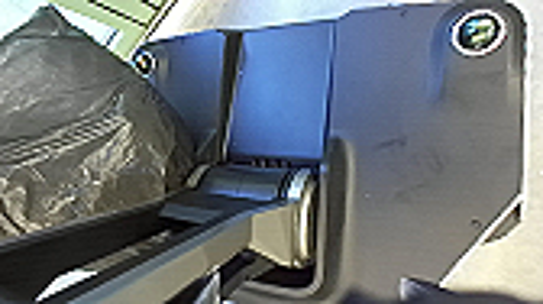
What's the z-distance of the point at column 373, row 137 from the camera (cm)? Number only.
39.5
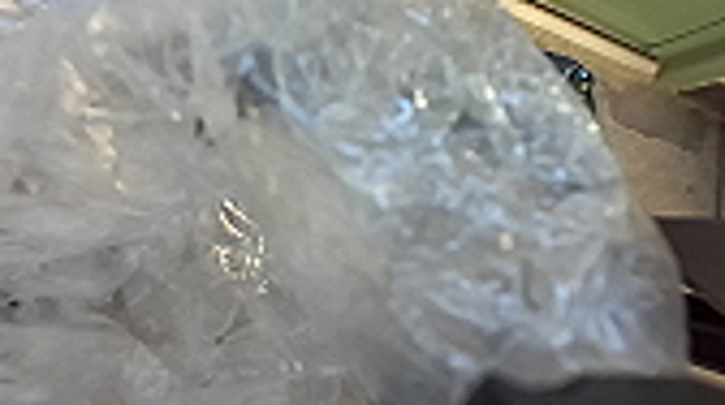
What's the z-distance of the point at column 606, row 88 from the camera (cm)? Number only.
103.2
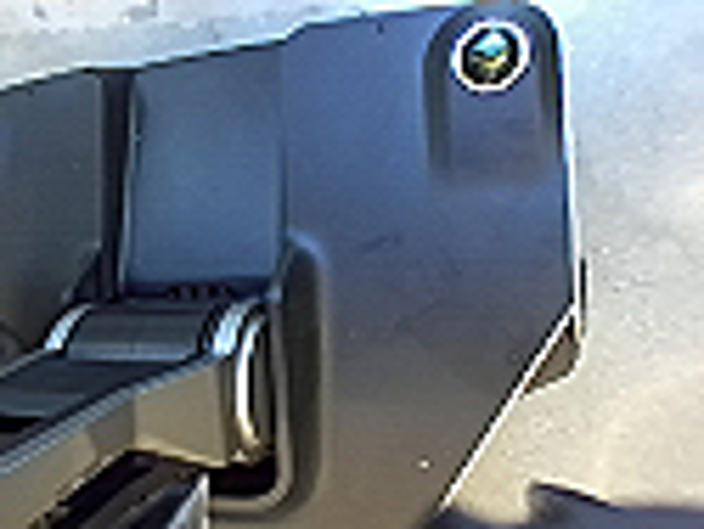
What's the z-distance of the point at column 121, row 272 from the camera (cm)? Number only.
51.3
